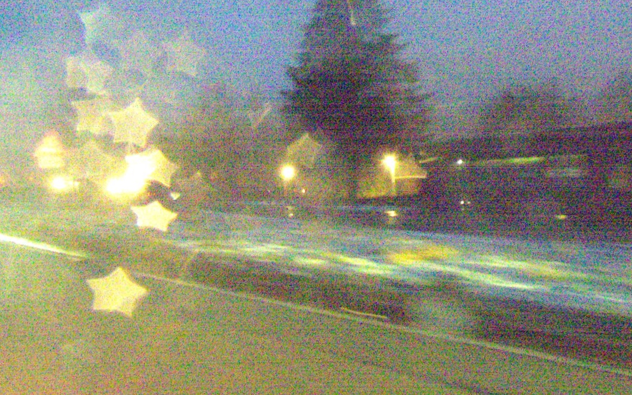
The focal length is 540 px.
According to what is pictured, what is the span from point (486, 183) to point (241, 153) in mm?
33453

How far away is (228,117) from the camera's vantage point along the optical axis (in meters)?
55.8

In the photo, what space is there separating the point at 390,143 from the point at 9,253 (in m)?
30.1

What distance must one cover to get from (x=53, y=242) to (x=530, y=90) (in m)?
66.7

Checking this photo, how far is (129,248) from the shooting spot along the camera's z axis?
37.3ft

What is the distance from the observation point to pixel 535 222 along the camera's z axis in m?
22.5

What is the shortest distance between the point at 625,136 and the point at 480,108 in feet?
160

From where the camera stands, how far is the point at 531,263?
10227 millimetres

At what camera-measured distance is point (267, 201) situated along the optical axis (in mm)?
51320

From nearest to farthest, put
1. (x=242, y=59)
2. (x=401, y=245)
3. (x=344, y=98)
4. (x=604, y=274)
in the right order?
(x=242, y=59), (x=604, y=274), (x=401, y=245), (x=344, y=98)

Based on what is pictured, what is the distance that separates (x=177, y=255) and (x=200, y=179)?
55.7 metres

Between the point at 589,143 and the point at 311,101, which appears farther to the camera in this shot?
the point at 311,101

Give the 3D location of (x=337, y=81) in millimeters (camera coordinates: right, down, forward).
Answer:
(1612, -8268, 39612)

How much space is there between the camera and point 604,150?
83.1 ft

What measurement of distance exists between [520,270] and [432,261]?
5.64 feet

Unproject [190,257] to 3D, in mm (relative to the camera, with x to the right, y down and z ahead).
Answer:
(-2376, 1100, 10649)

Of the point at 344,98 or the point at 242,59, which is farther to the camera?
the point at 344,98

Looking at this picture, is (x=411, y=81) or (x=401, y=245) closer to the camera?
(x=401, y=245)

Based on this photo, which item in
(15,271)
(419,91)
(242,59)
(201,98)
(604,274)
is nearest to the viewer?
(242,59)

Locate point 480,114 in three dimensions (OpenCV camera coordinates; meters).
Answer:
(22.24, -10.91, 71.90)

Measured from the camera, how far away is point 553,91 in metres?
67.8

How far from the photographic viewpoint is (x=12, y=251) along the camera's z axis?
13.7m

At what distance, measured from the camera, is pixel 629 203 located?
80.5 feet
